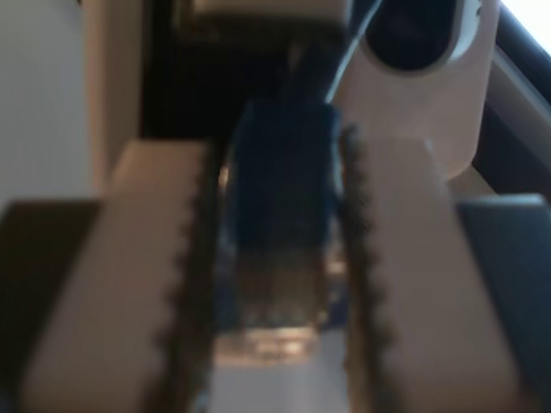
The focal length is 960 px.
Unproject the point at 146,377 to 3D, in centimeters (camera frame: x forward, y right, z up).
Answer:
(7.8, -1.0, -1.4)

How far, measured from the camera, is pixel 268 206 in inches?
4.55

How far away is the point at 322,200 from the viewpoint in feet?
0.382

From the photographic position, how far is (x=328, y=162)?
0.413 feet

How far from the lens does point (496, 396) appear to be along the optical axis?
75mm

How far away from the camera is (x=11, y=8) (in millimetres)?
1704

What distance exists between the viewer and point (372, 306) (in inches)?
3.41

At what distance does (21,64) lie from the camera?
5.527 feet

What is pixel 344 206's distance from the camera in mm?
111

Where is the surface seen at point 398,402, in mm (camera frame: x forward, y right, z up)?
(76, 10, -15)

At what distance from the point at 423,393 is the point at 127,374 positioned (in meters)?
0.024

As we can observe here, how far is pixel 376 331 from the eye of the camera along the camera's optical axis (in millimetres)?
83

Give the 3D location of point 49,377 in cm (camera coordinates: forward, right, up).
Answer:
(7.8, -1.8, -1.4)
